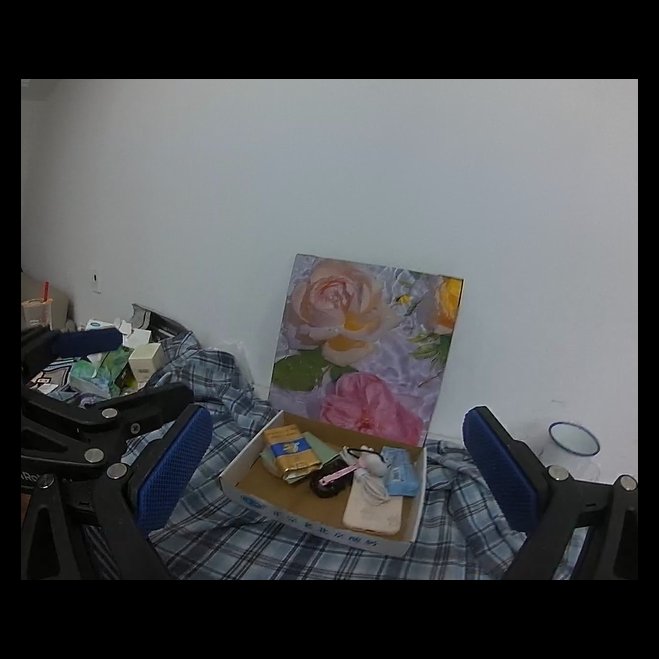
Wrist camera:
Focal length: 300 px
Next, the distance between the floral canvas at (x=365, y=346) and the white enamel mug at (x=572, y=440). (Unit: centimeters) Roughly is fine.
41
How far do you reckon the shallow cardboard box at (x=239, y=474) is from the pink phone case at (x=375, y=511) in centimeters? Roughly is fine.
19
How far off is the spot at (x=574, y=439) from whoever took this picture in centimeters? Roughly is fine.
36
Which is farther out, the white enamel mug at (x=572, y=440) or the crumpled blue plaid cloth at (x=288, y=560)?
white enamel mug
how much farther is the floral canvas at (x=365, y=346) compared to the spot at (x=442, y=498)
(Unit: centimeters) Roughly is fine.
14
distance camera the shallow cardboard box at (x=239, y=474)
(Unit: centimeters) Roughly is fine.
36
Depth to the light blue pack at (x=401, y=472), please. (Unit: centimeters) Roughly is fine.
36
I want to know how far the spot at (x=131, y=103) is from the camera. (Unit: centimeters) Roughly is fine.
65
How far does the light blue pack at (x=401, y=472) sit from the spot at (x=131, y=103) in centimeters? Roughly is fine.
131
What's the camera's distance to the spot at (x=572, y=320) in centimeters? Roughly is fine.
40
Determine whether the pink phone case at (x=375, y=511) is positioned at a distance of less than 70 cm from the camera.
yes
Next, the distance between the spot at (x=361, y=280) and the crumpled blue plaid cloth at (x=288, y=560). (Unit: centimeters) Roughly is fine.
42
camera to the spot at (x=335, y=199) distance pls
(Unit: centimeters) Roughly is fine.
50
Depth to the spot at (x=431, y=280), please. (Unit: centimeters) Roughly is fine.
45
